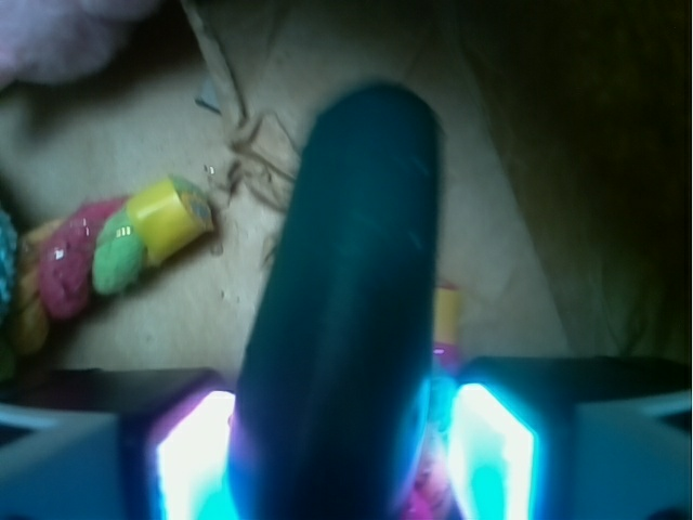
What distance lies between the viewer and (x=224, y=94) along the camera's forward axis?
82 mm

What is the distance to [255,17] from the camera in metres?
0.08

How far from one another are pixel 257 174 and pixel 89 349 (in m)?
0.05

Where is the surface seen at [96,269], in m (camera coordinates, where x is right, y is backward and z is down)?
(-0.046, -0.068, 0.001)

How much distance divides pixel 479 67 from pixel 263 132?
0.06m

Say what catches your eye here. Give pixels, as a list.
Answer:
- pickle [347, 294]

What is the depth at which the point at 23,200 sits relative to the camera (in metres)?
0.08

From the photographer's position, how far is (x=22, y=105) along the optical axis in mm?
82

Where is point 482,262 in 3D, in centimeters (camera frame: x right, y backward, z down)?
(3.4, -8.0, -0.1)

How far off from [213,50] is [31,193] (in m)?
0.06

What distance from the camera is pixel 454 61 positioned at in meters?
0.09

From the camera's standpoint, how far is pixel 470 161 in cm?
8.2

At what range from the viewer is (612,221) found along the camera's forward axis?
8.0 centimetres

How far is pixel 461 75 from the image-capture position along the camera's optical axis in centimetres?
8.5

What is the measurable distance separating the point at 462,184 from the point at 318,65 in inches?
1.75
